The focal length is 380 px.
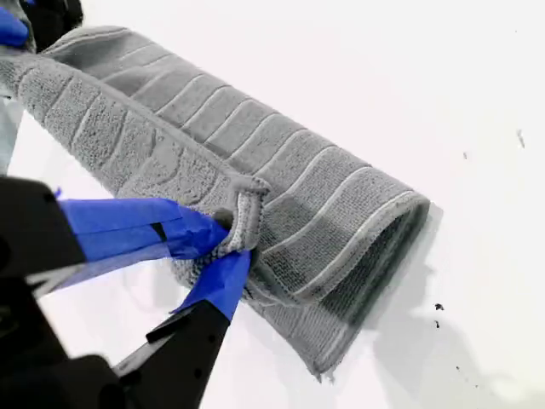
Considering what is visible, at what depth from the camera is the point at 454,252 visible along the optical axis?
180 millimetres

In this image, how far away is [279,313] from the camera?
0.674 feet

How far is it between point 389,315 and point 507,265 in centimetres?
6.1

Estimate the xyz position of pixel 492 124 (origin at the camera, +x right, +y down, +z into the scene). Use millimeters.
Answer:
(98, -36, 175)

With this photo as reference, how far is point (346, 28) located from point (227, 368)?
0.780ft

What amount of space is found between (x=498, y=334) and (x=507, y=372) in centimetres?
1.6

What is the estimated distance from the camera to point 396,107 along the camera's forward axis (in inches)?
8.11

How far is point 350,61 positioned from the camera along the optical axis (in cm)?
22.7

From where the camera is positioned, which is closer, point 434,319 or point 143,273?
point 434,319

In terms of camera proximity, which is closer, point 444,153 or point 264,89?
point 444,153

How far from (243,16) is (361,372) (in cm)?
25.6

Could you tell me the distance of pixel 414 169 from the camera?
0.197 metres

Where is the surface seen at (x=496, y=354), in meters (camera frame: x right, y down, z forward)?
(0.095, 0.065, 0.166)

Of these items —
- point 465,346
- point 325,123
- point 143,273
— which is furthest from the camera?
point 143,273

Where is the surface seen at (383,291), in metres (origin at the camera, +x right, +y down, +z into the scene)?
(0.056, 0.046, 0.201)

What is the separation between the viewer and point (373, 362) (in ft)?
0.664

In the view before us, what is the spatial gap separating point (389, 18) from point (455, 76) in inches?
2.12

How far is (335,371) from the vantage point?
8.54 inches

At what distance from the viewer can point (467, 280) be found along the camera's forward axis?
17.6cm

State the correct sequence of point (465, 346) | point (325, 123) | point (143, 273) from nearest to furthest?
point (465, 346)
point (325, 123)
point (143, 273)

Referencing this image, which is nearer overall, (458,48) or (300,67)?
(458,48)

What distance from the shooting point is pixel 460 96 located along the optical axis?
18.6 centimetres

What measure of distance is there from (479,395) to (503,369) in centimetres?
1.6
